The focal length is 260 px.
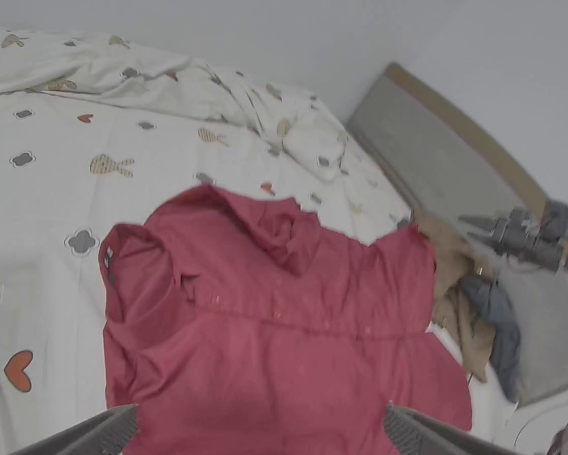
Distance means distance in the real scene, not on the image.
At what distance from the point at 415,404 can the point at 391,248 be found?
355 millimetres

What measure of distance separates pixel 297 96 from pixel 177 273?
0.99 metres

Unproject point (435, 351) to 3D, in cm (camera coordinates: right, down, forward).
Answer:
(31.7, 23.7, 46.5)

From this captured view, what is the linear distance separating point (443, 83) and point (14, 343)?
1.62m

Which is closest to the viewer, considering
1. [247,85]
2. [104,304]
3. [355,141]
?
[104,304]

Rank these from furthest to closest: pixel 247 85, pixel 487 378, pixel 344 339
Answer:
1. pixel 247 85
2. pixel 487 378
3. pixel 344 339

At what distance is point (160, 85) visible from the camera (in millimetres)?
631

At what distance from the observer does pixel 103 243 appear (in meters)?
0.28

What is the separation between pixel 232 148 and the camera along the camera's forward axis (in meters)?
0.65

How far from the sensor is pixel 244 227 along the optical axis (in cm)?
44.6

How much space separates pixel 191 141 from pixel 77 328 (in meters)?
0.48

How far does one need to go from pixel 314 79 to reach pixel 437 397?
127.1 centimetres

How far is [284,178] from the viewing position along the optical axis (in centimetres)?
66.6

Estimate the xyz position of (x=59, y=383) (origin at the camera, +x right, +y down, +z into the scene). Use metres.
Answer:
(-0.223, 0.145, 0.175)

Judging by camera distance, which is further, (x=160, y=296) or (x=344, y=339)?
(x=344, y=339)

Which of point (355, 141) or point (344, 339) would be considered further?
point (355, 141)

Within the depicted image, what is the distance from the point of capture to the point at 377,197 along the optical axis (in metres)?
0.92

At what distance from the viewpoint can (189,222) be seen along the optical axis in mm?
391

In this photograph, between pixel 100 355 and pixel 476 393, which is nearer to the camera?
pixel 100 355

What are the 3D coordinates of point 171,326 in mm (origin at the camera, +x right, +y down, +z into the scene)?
(-127, 109, 268)

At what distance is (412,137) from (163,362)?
1229 mm

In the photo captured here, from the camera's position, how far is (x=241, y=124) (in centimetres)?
76.2

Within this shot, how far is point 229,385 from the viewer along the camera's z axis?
0.26 metres
